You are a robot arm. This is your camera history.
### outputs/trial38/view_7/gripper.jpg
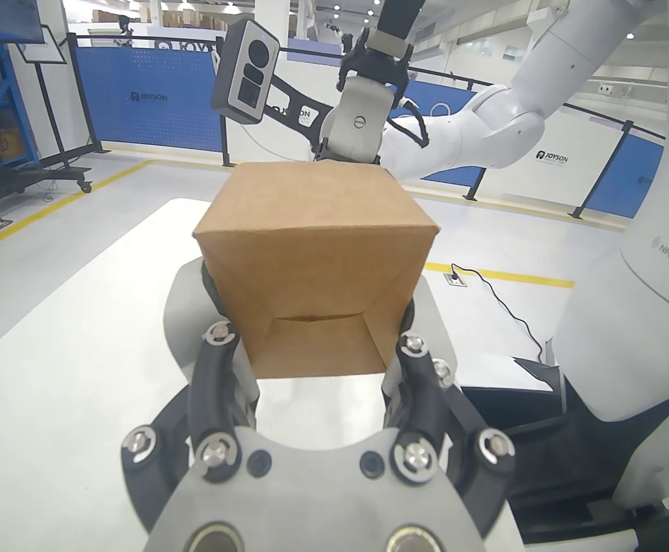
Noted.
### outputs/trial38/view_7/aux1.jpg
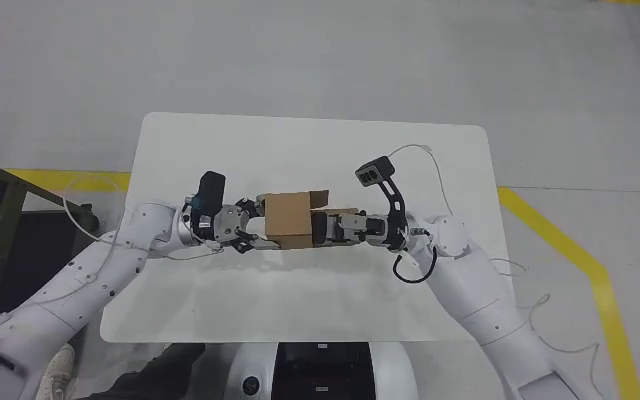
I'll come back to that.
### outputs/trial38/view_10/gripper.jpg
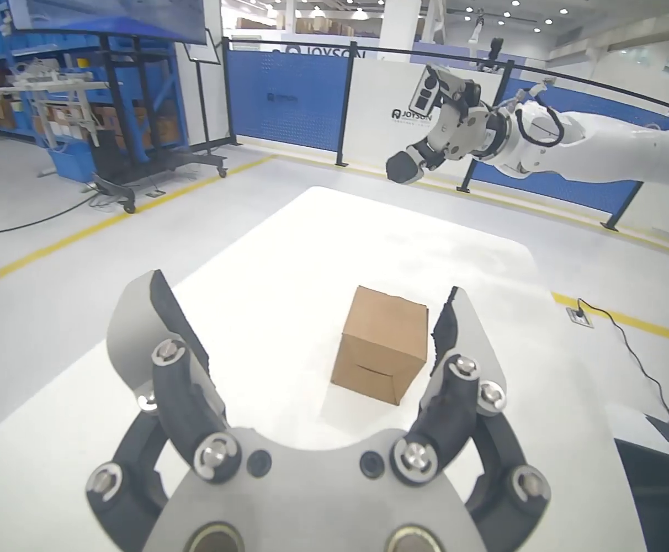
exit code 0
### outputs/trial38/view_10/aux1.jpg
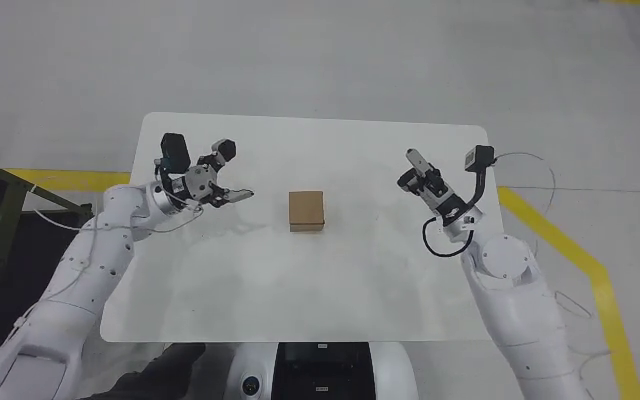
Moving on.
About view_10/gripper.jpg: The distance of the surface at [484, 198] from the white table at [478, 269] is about 2.75 meters.
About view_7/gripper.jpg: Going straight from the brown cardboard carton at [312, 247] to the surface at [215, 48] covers 3.31 meters.
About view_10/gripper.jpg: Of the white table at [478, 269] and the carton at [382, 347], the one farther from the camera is the white table.
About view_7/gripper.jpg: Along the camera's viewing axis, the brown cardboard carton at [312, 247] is 0.09 meters out.
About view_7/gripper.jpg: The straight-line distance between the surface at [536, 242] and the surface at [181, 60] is 3.79 meters.
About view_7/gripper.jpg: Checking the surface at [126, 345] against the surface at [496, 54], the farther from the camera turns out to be the surface at [496, 54].
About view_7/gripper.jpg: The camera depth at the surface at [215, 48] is 2.34 meters.
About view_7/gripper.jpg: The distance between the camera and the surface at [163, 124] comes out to 2.71 meters.
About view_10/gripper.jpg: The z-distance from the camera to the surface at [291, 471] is 0.06 meters.
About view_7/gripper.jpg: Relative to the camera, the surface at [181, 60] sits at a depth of 2.37 meters.
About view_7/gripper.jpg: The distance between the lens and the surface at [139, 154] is 2.88 meters.
